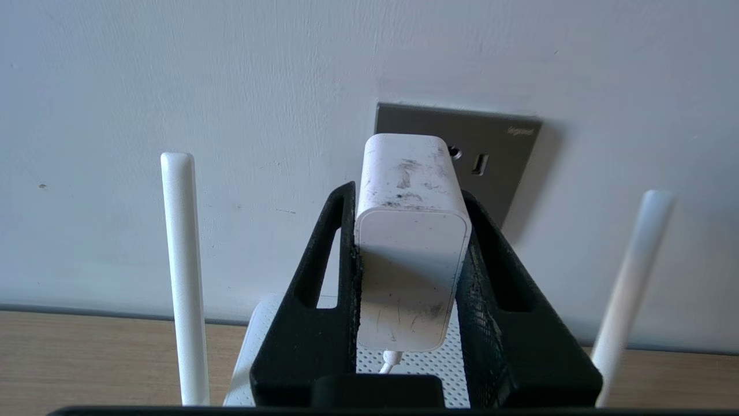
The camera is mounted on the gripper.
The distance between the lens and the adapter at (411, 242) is 0.096 metres.
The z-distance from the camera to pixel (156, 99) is 0.210 metres.
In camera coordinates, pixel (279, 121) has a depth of 0.216 metres.
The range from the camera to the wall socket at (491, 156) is 0.209 metres.
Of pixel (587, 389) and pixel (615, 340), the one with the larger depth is pixel (615, 340).
